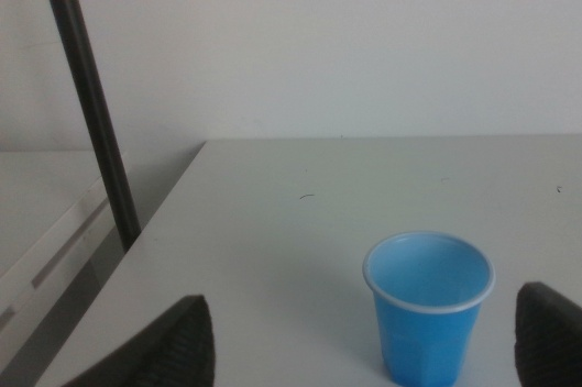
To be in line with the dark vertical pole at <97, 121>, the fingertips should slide 21.8 cm left.
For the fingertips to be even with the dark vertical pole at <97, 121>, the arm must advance 31.8 cm.
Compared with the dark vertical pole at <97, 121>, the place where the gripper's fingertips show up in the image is lower.
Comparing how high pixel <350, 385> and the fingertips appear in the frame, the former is lower.
